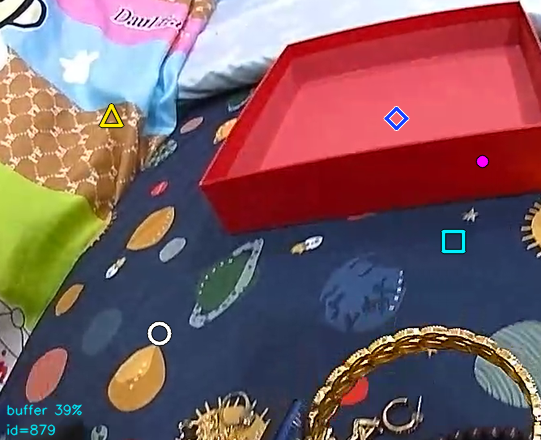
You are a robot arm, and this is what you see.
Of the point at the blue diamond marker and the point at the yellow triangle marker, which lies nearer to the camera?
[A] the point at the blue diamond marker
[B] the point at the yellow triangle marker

A

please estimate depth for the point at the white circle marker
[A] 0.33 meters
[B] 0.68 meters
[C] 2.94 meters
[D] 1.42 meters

A

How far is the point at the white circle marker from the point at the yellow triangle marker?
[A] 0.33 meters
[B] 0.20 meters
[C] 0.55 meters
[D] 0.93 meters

A

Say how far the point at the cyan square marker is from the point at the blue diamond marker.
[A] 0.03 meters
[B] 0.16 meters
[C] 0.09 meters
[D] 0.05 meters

B

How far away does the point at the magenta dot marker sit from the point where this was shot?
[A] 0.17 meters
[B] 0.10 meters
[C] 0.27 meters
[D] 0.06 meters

C

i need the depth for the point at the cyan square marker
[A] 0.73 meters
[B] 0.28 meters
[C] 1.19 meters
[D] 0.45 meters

B

